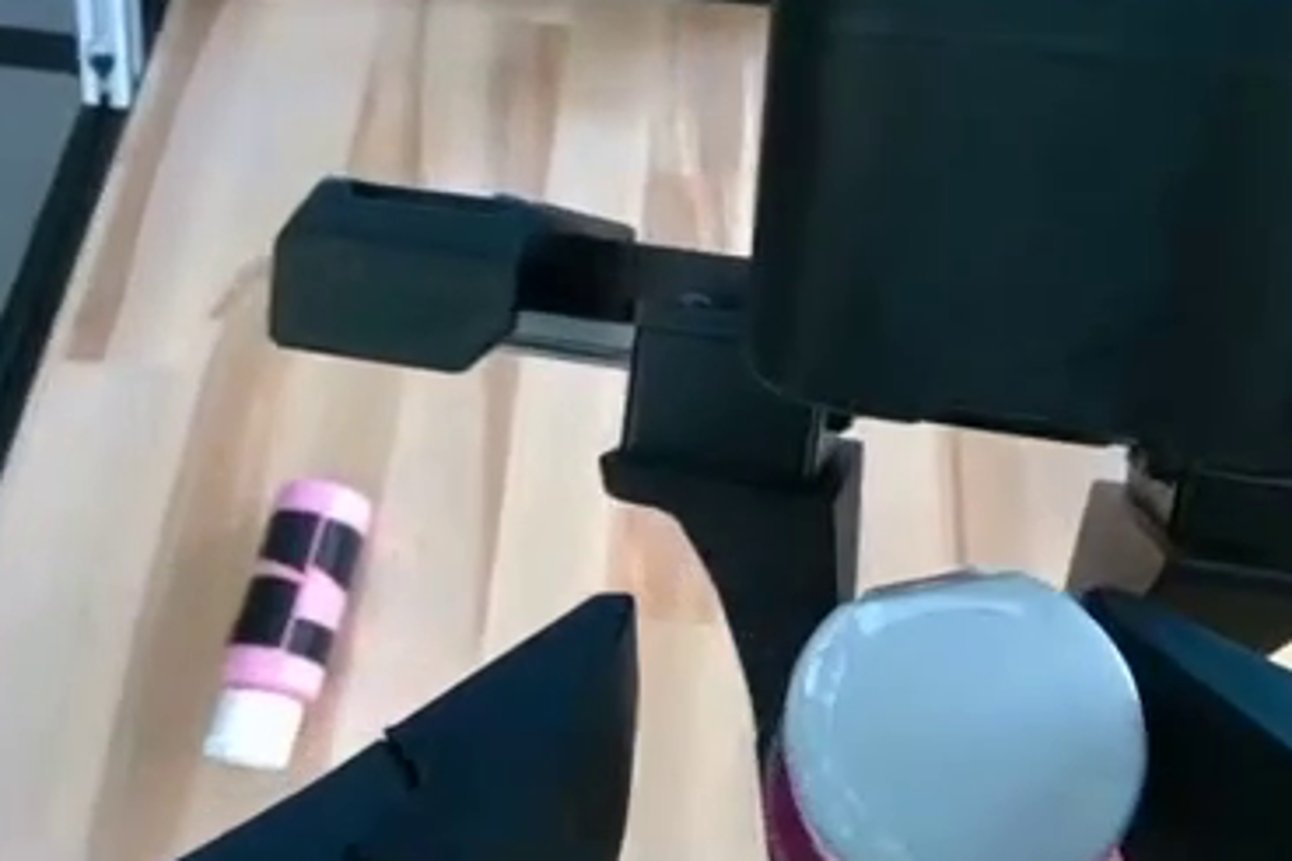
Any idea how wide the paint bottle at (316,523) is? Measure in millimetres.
Around 32mm
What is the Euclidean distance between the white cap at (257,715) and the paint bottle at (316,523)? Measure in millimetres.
Around 69mm
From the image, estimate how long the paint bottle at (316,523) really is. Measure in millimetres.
Around 100mm
